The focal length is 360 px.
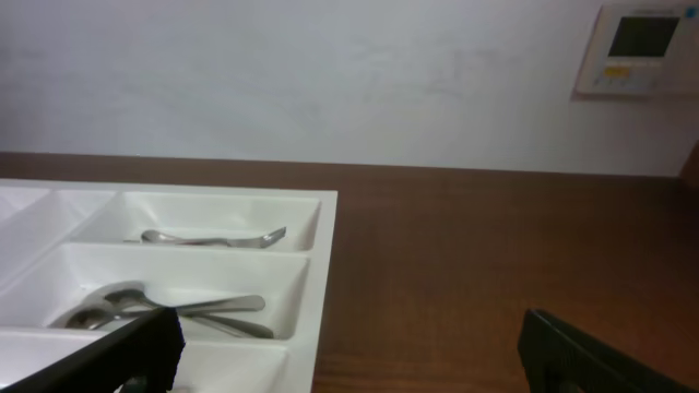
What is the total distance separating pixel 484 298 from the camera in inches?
14.02

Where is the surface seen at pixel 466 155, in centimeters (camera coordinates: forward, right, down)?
(62.3, 21.2, -7.0)

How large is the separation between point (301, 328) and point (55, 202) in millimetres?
372

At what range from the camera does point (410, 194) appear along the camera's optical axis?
543 millimetres

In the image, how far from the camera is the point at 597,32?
514mm

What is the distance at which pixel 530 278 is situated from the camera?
0.38 m

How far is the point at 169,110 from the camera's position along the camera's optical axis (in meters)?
0.61

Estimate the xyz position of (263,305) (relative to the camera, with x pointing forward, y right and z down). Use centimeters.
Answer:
(33.9, -7.9, 10.5)

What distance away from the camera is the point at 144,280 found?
1.154 ft

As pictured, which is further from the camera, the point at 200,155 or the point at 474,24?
the point at 200,155

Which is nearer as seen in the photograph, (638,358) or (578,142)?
(638,358)

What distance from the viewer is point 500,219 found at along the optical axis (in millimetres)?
486

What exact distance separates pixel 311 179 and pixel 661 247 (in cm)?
48.1

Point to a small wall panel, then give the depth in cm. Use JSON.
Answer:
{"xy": [635, 49], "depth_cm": 52.2}

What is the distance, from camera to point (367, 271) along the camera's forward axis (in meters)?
0.39

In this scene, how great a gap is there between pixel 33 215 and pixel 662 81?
0.88m

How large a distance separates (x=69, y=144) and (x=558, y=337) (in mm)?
807

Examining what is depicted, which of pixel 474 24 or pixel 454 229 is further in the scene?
pixel 474 24

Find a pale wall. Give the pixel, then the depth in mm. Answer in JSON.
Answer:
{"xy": [328, 78], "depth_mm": 569}
